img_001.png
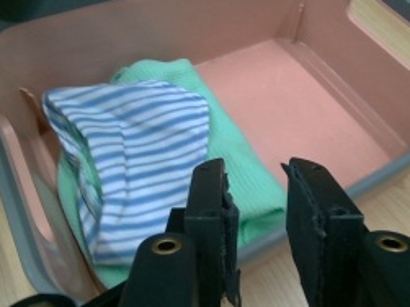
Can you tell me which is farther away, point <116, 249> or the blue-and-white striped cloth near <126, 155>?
blue-and-white striped cloth near <126, 155>
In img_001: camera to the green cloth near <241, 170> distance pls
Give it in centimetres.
22.2
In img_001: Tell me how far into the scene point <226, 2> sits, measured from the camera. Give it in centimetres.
28.5
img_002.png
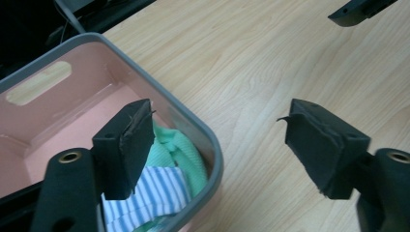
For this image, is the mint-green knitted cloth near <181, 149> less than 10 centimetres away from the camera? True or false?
False
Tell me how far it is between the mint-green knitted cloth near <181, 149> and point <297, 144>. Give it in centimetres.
14.3
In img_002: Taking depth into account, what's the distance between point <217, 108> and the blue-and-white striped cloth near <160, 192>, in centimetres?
12.8
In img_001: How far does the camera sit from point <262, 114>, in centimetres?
28.8
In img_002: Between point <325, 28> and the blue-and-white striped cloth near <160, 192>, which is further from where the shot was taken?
point <325, 28>
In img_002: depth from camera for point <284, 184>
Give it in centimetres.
21.6
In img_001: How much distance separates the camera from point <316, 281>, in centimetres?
7.5
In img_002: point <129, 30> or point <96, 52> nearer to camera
point <96, 52>
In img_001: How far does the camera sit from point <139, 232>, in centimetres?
20.6
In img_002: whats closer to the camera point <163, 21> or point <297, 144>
point <297, 144>
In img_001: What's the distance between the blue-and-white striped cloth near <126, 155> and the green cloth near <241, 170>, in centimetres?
7.4
